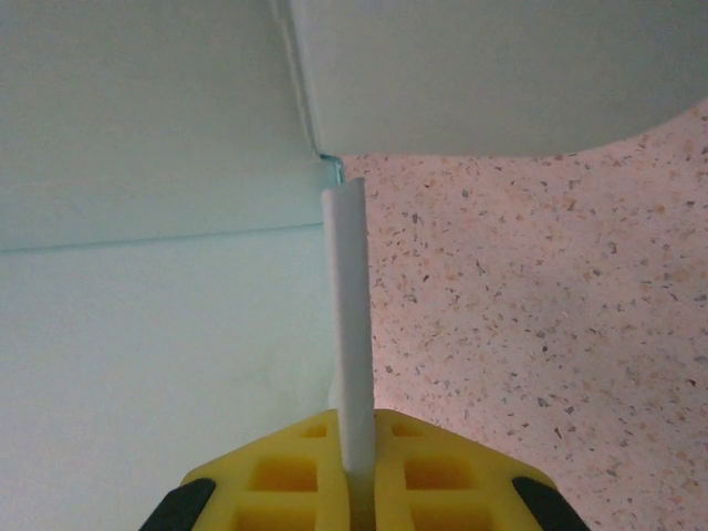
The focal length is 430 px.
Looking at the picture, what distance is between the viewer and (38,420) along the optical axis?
10.9cm

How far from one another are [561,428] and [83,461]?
0.160 m

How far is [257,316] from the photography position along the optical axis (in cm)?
10.6

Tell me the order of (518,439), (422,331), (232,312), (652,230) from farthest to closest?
(422,331) → (518,439) → (652,230) → (232,312)

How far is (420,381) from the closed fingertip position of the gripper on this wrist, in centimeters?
11.4

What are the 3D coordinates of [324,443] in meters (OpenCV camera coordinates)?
(-0.005, 0.029, 0.073)

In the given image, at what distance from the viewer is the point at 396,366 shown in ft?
0.686

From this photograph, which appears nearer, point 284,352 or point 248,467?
point 248,467

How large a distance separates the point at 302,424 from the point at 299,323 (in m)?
0.030

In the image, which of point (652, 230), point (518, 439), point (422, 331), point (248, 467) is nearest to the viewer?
point (248, 467)

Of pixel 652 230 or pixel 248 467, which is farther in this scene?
pixel 652 230

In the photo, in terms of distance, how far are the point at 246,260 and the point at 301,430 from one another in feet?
0.144

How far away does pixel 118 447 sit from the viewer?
0.353 ft

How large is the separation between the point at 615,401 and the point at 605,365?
0.013 metres

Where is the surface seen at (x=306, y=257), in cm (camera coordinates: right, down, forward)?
(-1.2, -0.3, 10.4)

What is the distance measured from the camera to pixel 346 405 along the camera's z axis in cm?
6.2

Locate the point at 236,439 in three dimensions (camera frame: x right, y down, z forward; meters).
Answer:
(-0.030, 0.043, 0.110)

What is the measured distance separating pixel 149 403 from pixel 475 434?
0.134 m

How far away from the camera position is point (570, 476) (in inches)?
6.41

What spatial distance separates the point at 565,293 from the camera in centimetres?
16.8

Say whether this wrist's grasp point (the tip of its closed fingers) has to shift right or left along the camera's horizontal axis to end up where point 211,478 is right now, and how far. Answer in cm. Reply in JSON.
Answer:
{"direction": "left", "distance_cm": 2.3}

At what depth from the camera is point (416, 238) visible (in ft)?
0.682

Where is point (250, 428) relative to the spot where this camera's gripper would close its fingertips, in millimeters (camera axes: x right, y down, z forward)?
(-28, 6, 16)

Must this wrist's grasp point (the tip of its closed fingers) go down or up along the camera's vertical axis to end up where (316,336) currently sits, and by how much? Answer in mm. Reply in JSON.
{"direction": "up", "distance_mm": 18}

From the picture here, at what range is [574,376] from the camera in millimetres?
164

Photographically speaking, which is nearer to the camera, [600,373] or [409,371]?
[600,373]

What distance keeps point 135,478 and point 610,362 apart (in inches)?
6.24
